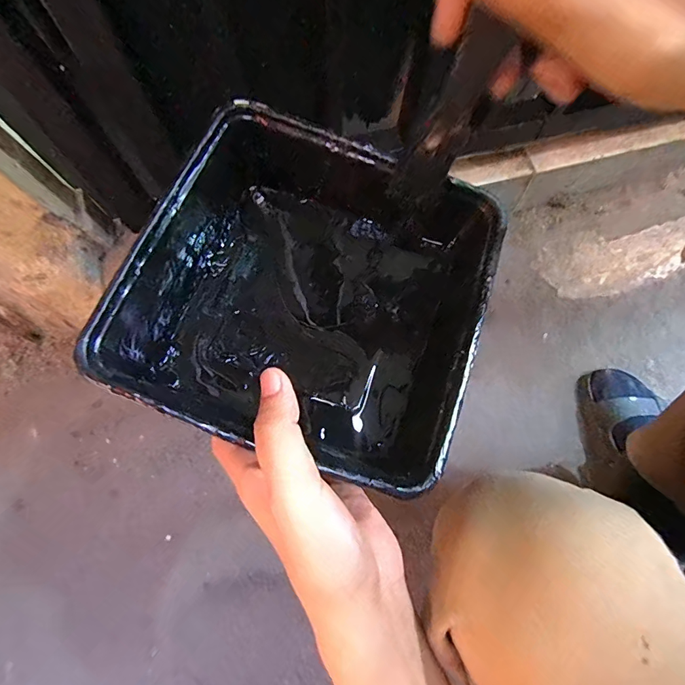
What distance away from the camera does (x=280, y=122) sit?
268mm

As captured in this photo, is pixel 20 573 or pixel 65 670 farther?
pixel 20 573

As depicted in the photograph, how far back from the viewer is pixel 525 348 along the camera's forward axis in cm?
66.6

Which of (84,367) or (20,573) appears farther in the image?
(20,573)

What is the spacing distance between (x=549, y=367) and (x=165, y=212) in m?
0.615

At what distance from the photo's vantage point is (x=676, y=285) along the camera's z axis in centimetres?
70.1

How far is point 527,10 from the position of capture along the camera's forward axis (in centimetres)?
11.7

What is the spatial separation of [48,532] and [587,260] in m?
0.954

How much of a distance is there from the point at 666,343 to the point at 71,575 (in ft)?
3.219

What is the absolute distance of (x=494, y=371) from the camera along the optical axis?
2.137ft

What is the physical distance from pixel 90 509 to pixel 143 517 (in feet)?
0.294

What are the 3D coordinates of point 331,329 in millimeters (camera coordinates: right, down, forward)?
(-8, -10, 300)

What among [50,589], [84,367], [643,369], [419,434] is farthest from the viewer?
[643,369]

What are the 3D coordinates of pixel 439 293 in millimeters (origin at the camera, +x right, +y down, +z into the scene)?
(72, -37, 306)

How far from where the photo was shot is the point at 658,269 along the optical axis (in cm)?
70.2

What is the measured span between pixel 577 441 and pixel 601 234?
1.154ft

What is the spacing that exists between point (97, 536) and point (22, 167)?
1.639 feet

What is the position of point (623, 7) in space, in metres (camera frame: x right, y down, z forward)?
(0.076, -0.091, 0.112)

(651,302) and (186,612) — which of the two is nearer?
(186,612)

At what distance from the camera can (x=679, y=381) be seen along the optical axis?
25.92 inches

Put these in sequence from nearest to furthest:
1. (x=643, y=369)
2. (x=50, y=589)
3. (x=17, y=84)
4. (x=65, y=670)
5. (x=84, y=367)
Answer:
(x=84, y=367) < (x=17, y=84) < (x=65, y=670) < (x=50, y=589) < (x=643, y=369)

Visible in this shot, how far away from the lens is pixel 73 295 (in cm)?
55.6

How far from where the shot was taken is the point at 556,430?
63.2cm
